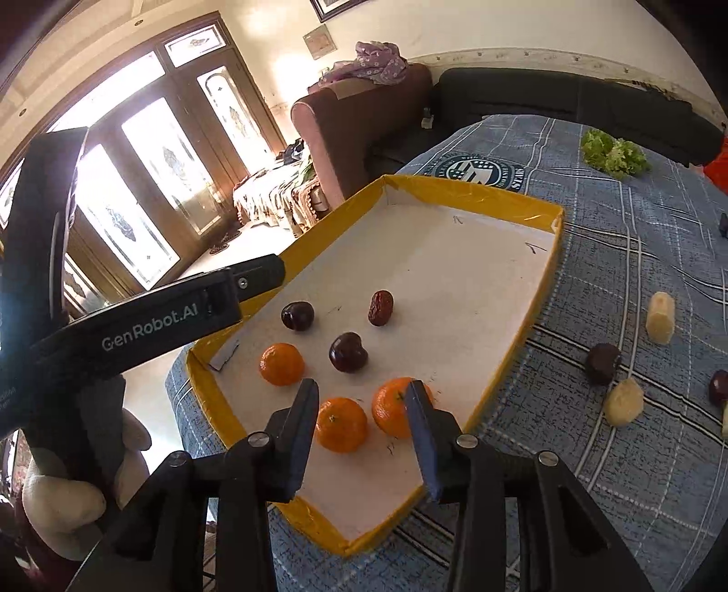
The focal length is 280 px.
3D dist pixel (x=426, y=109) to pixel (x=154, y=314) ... 1.74 m.
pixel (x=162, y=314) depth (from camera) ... 0.07 m.
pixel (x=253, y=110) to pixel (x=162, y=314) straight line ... 3.45 m.
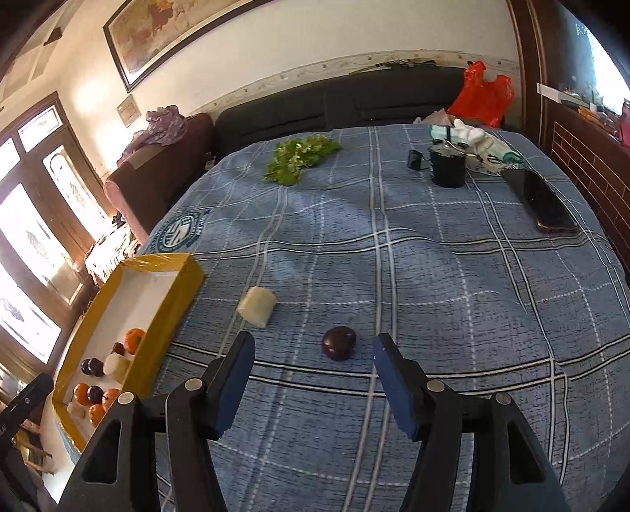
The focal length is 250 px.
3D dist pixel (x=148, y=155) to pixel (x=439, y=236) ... 1.55 m.
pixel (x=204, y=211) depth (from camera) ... 0.46 m.
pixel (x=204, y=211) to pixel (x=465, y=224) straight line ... 0.46 m.
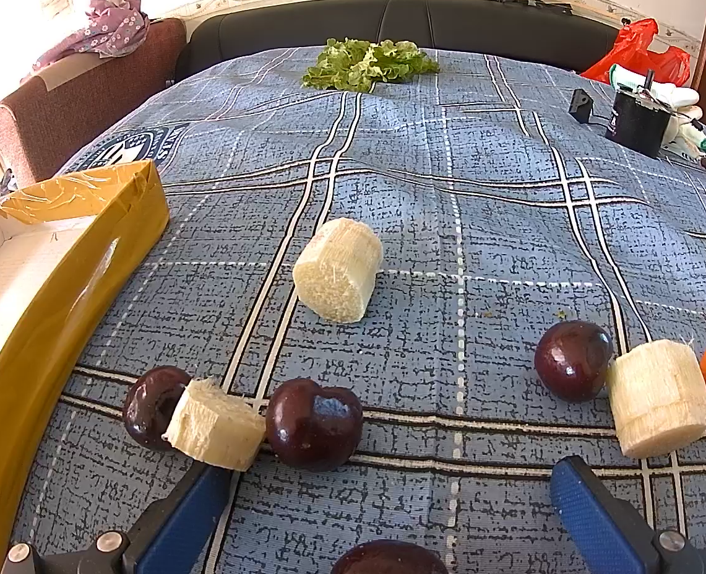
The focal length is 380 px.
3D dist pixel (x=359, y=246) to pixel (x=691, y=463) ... 0.15 m.
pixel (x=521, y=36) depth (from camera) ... 1.06 m.
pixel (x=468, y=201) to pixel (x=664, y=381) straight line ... 0.14 m.
